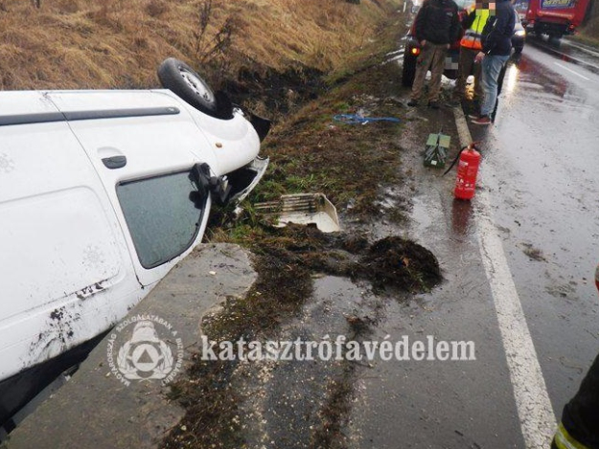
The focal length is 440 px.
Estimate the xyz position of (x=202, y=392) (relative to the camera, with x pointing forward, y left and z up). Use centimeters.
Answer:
(208, 46, -79)

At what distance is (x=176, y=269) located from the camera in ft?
8.72

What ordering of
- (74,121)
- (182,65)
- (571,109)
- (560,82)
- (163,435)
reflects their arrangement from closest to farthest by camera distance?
1. (163,435)
2. (74,121)
3. (182,65)
4. (571,109)
5. (560,82)

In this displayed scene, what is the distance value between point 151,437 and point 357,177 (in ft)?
12.6

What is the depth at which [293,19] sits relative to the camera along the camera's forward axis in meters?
13.2

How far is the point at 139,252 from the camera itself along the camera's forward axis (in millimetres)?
2412

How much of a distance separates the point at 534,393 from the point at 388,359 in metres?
0.80

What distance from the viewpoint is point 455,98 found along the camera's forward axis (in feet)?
29.2

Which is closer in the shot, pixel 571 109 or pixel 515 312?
pixel 515 312

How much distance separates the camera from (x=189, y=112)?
3254mm

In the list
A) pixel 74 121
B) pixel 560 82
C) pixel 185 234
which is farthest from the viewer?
pixel 560 82

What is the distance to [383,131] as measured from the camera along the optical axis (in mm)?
6702

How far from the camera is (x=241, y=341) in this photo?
2399 millimetres

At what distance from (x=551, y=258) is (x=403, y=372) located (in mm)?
2130

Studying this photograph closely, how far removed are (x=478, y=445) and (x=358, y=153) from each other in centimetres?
421

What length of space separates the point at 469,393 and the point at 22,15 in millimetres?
8522

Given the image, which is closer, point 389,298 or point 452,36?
point 389,298

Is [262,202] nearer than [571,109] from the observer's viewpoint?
Yes

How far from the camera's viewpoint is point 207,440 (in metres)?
1.89

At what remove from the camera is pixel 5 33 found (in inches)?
252

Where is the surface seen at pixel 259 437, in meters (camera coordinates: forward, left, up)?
(1.96, 0.18, -0.94)

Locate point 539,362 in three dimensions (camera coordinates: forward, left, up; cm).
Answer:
(270, -144, -83)

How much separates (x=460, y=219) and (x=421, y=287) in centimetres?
142
